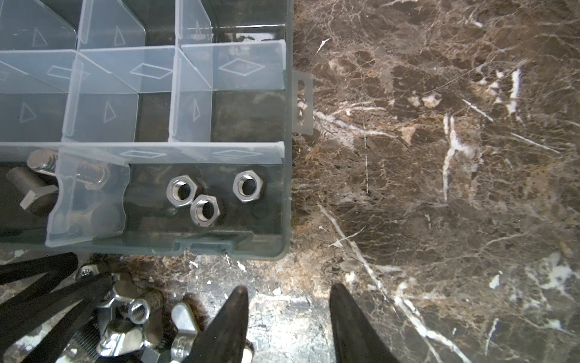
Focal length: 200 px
(1) If someone pokes the left side of the hex nut located at 200,212 from the camera's perspective, does it slide closer or farther with respect to the silver screw located at 93,175?
Solution: Farther.
(2) If every pixel's x is replaced by the image width minus x, which side of the silver screw located at 93,175 does the silver nut located at 248,183 land on, left or right?
Solution: Left.
